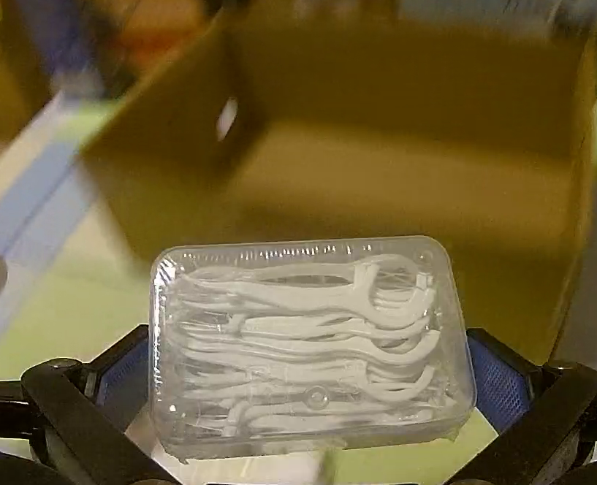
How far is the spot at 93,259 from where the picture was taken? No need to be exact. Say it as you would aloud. Nineteen inches.
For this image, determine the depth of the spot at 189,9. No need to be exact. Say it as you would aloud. Twenty inches.
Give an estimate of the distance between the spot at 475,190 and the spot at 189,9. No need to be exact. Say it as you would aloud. Thirteen inches.
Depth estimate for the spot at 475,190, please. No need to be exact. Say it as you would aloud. Eighteen inches.
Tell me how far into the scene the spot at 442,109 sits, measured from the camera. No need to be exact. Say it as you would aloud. Eighteen inches.
